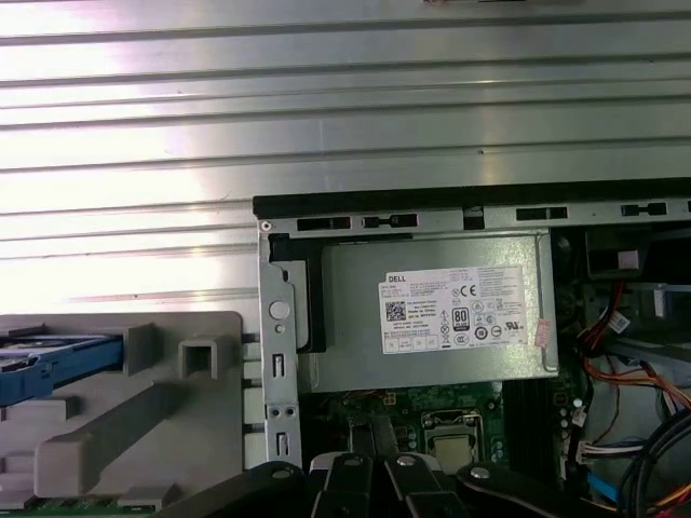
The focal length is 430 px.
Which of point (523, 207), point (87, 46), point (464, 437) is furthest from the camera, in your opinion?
point (87, 46)

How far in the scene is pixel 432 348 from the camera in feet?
0.731

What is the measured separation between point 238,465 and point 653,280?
35.7cm

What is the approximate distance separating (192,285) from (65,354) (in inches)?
4.94

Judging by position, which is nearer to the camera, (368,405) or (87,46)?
(368,405)

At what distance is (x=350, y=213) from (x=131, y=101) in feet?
0.938

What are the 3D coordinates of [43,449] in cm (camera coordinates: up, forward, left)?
(-10.1, 22.9, 16.4)

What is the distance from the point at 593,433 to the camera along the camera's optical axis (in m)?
0.353

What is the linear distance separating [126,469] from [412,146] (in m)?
0.379

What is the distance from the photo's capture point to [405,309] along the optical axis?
22.3cm

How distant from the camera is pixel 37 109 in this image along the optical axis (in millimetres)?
380

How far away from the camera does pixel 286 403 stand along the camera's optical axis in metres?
0.205

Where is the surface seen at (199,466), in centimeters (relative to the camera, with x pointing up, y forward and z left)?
(-17.5, 36.5, 12.6)

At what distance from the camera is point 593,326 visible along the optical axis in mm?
334

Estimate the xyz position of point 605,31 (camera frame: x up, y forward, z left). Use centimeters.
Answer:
(21.7, 39.4, -24.2)

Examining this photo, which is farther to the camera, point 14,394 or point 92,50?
point 92,50

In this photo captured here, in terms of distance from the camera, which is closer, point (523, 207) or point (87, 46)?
point (523, 207)

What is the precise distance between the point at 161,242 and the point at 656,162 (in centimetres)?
45.9

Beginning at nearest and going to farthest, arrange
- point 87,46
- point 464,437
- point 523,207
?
point 523,207 < point 464,437 < point 87,46

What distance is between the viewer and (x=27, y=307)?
374 millimetres

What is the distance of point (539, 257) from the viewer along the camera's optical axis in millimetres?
225

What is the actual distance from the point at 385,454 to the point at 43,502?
37.5cm

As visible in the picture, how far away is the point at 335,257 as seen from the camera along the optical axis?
0.729ft
